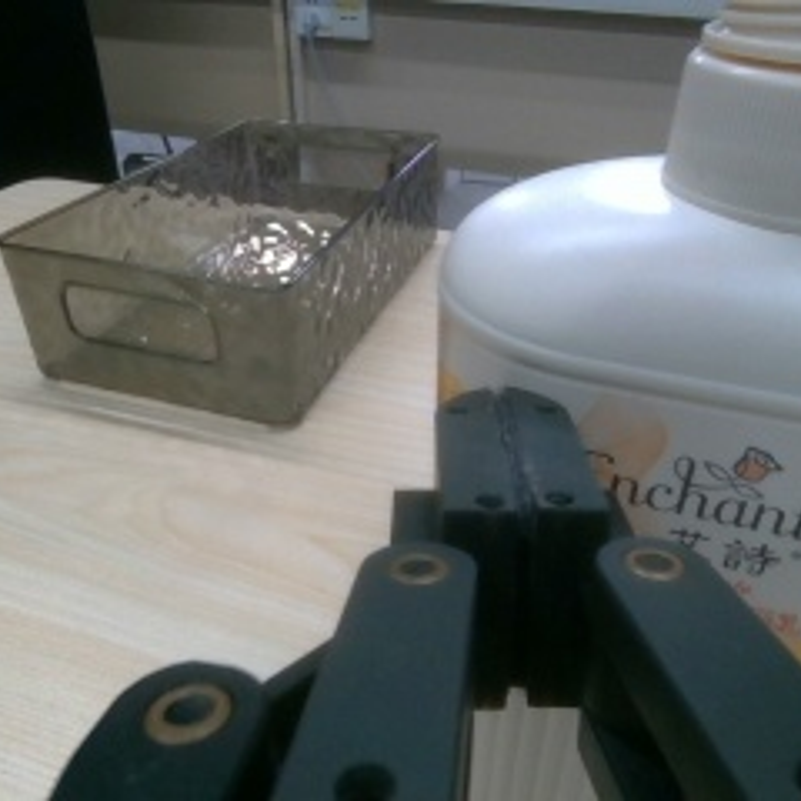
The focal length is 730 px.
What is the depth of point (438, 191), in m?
0.519
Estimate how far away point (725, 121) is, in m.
0.104
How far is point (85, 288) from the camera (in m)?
0.343
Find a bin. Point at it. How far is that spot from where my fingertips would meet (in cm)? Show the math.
Where the fingertips would meet: pixel (486, 442), depth ≈ 11.2 cm
Bin: pixel (225, 358), depth ≈ 34.3 cm
Forward = object depth − fingertip depth = 34.3 − 11.2 = 23.1 cm
Right of the fingertips ≈ -10.5 cm
Down from the fingertips ≈ -2.6 cm
Total distance = √(forward² + right² + down²) = √(23.1² + (-10.5)² + (-2.6)²) = 25.5 cm
